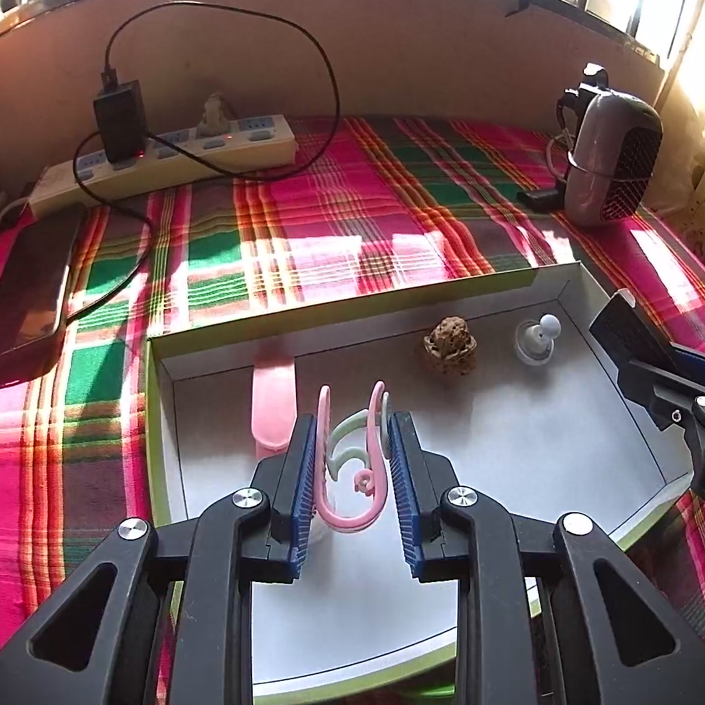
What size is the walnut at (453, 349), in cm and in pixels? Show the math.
Physical size ≈ 2.6 cm
Edge pixels: (437, 324), (467, 372)
Size in pixels = √((467 - 437)² + (372 - 324)²) = 57 px
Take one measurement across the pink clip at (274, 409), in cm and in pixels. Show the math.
Physical size ≈ 1.8 cm
Edge pixels: (251, 409), (296, 409)
Size in pixels = 296 - 251 = 45 px
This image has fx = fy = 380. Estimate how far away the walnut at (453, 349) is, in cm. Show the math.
Depth = focal length · physical size / size in pixels = 380 · 2.6 / 57 = 17.3 cm
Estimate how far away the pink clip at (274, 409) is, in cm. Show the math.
Depth = focal length · physical size / size in pixels = 380 · 1.8 / 45 = 15.2 cm
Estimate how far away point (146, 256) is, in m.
0.226
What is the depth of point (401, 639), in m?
0.108
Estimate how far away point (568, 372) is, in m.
0.192
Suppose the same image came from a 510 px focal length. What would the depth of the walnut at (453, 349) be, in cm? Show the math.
Depth = focal length · physical size / size in pixels = 510 · 2.6 / 57 = 23.3 cm
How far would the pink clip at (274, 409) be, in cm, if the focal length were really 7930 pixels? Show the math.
Depth = focal length · physical size / size in pixels = 7930 · 1.8 / 45 = 317.2 cm
